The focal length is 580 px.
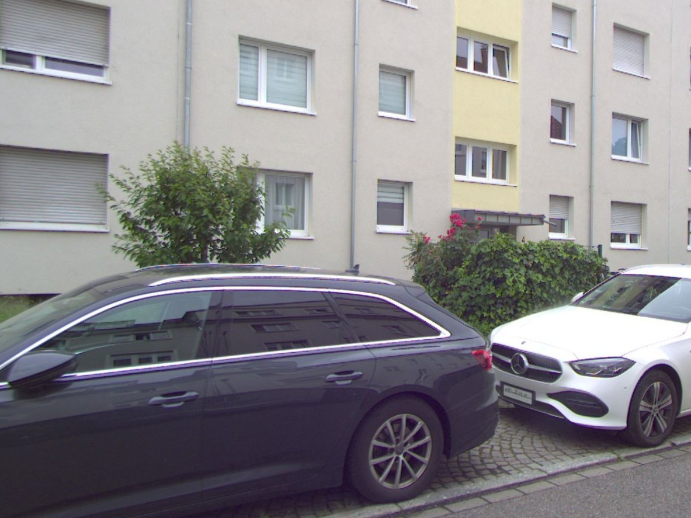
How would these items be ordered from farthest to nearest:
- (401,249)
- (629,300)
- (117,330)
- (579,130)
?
(579,130), (401,249), (629,300), (117,330)

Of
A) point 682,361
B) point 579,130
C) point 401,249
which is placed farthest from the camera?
point 579,130

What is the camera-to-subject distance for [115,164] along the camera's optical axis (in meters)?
9.57

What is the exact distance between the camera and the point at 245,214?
31.9 feet

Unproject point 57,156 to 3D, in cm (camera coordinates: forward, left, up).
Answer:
(1144, 538, 187)

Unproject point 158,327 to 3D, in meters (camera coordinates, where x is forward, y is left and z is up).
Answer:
(4.64, 1.43, -0.51)

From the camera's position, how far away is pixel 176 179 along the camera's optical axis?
374 inches

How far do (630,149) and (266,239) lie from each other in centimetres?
1459

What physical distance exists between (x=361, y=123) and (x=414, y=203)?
7.68 ft

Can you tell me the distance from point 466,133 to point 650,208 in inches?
307

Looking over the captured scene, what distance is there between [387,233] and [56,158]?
23.4ft

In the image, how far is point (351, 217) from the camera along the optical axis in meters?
13.7

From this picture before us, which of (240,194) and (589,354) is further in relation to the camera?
(240,194)

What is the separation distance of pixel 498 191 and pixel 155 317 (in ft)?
41.3

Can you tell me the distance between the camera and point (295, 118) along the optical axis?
13.1m

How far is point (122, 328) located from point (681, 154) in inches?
791

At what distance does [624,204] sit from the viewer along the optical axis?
18.1 m

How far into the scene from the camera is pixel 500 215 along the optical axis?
1435cm

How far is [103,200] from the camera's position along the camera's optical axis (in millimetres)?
11557

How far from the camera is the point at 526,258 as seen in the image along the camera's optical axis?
952cm

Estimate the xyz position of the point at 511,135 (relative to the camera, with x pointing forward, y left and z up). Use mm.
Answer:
(15795, -4677, 3340)

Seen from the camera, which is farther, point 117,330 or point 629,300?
point 629,300

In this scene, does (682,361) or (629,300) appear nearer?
(682,361)
